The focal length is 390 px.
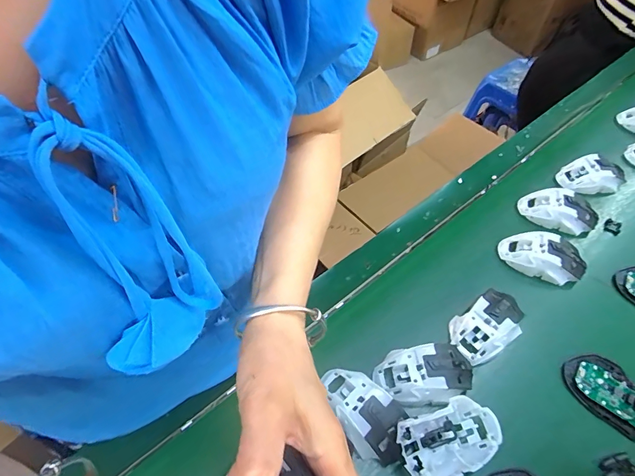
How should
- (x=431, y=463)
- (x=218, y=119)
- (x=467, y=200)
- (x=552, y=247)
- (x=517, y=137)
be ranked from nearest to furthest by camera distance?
(x=218, y=119), (x=431, y=463), (x=552, y=247), (x=467, y=200), (x=517, y=137)

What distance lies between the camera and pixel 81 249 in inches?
6.68

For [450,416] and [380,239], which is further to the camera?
[380,239]

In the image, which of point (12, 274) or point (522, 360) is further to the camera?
point (522, 360)

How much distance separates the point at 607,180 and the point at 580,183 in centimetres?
4.4

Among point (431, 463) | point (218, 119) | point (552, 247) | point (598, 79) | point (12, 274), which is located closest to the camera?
point (12, 274)

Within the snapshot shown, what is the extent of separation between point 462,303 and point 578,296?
16.1 centimetres

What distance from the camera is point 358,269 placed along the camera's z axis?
565 millimetres

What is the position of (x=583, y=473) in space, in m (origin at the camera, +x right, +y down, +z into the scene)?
(0.284, 0.251, 0.408)

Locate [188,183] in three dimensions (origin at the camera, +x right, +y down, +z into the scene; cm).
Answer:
(-6.5, -2.7, 19.4)

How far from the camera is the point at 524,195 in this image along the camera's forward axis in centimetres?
65.3

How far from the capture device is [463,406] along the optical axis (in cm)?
42.6

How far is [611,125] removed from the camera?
0.759m

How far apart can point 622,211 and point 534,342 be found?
13.09 inches

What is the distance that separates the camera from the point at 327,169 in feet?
1.067

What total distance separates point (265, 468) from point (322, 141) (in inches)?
9.61

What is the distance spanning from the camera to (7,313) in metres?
0.156

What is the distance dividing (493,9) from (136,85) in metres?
2.552

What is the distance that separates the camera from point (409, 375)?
446 millimetres

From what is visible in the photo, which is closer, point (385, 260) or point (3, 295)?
point (3, 295)

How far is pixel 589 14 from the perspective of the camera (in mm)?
1051

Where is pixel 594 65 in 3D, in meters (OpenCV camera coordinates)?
(0.686, -0.426, 0.945)

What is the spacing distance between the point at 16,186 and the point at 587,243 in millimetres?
682
